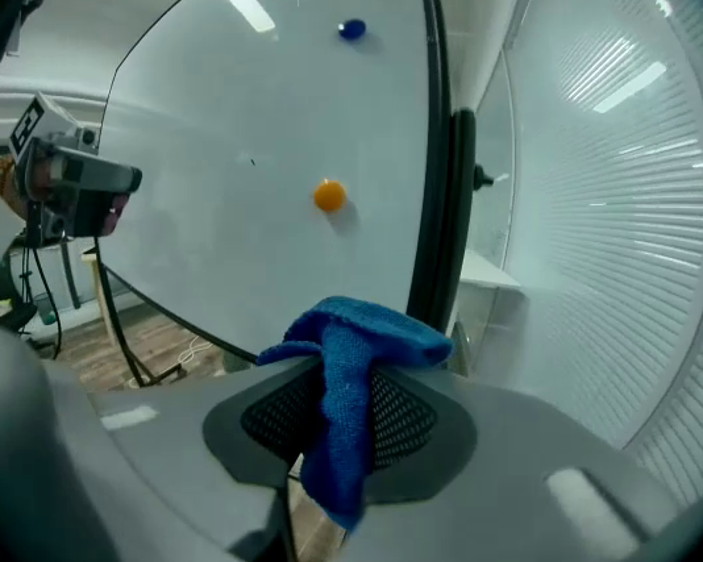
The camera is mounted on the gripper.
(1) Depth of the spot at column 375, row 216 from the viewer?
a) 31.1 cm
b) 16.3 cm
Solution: b)
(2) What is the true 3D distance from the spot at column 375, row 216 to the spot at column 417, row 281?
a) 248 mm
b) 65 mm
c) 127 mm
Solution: b)
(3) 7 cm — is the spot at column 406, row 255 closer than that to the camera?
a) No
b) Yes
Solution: a)
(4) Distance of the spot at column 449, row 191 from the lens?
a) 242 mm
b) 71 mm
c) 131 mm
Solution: c)
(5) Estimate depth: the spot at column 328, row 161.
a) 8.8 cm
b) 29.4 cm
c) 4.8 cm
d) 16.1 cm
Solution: d)
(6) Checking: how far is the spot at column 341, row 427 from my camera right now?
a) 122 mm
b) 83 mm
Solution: b)
